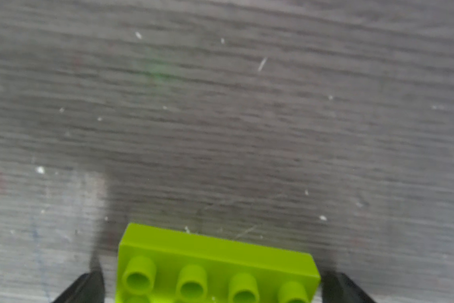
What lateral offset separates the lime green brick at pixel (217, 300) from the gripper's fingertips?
2 mm to the left
